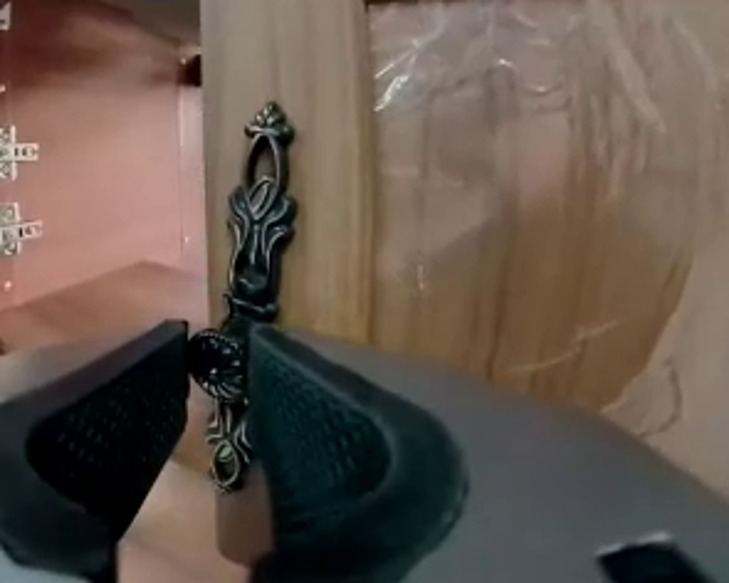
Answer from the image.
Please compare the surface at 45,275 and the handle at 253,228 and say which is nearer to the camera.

the handle at 253,228

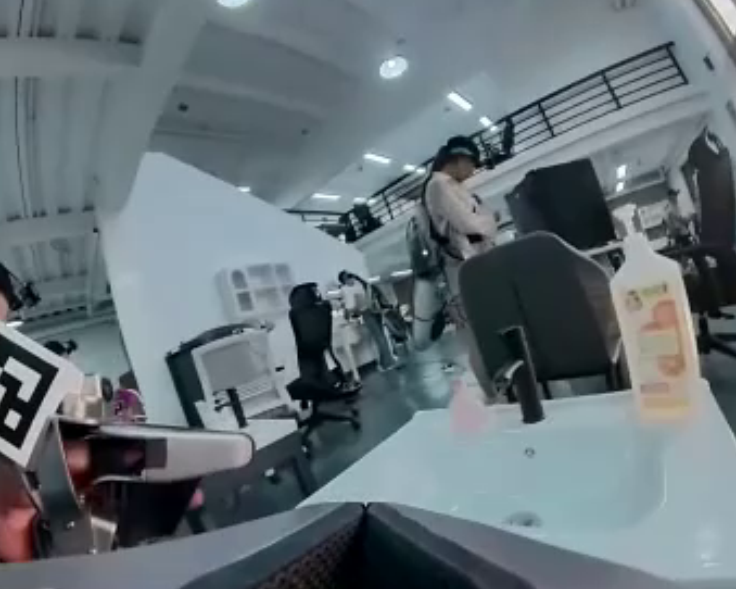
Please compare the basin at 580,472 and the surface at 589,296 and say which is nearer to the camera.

the basin at 580,472

